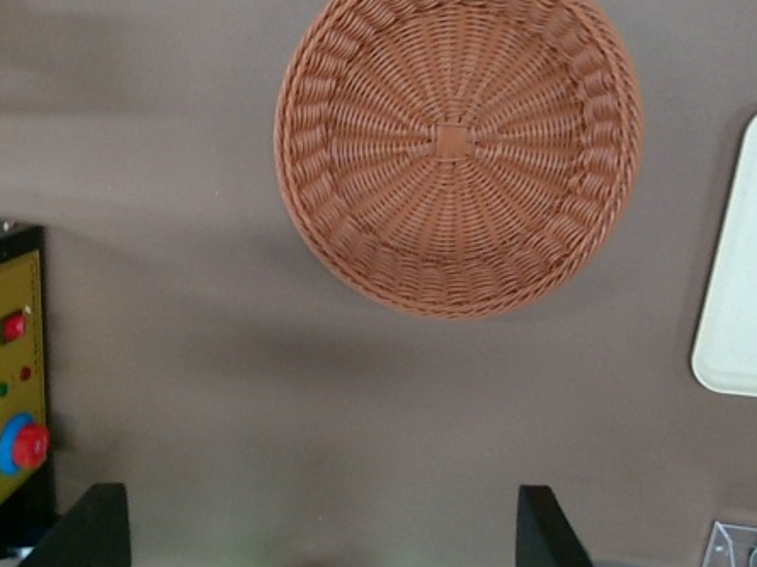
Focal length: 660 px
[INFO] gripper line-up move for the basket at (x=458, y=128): Right by 8.4 centimeters, then up by 11.5 centimeters.
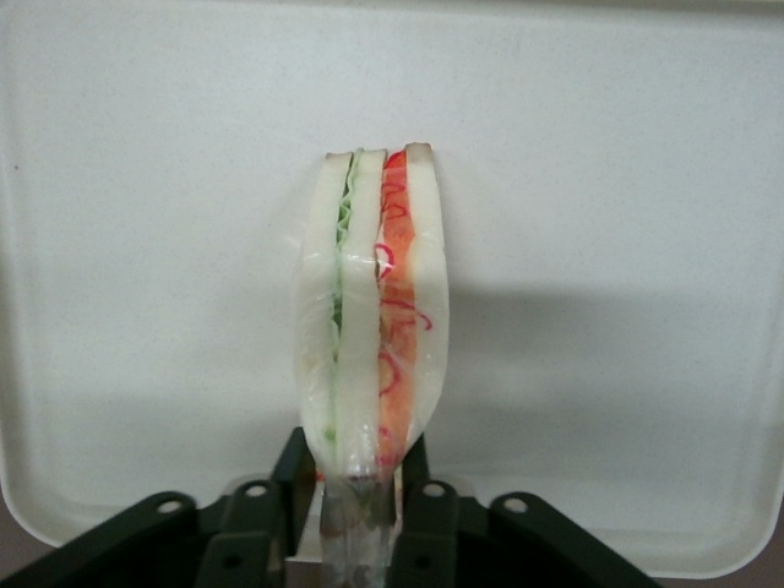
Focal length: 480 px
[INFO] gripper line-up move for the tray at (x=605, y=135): Right by 10.4 centimeters, then up by 11.5 centimeters.
